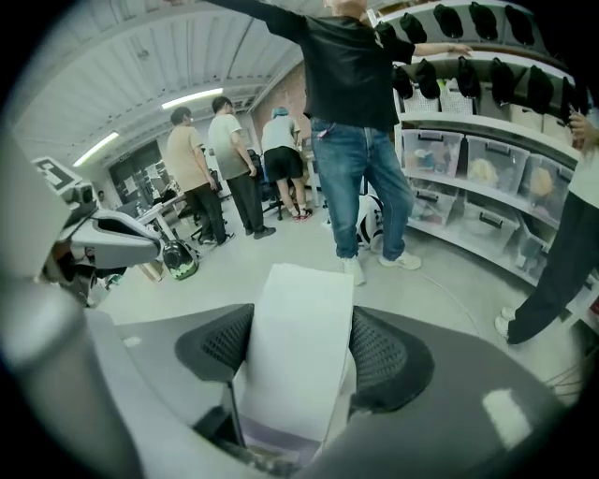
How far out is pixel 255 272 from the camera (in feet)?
3.931

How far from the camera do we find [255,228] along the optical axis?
1.631m

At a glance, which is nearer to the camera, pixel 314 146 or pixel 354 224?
pixel 314 146

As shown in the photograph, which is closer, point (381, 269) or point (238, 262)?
point (381, 269)

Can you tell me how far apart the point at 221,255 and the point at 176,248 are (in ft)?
1.649

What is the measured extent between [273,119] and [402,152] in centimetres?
136.2

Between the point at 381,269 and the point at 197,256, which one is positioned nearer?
the point at 381,269

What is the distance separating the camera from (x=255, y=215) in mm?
1557

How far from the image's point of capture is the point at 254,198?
1.476 metres

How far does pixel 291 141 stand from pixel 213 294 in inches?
62.65

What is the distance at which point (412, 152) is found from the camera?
2.533 feet

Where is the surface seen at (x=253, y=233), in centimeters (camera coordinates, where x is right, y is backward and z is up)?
(-62.7, -181.1, 6.9)

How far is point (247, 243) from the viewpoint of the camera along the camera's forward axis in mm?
1637

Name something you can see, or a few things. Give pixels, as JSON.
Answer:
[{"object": "flat white cardboard carton", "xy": [298, 346]}]

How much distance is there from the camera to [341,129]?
440 mm

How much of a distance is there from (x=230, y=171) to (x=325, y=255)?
125.7cm

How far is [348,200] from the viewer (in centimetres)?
63.6

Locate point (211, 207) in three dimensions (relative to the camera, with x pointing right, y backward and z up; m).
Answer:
(-1.063, -1.496, 0.374)
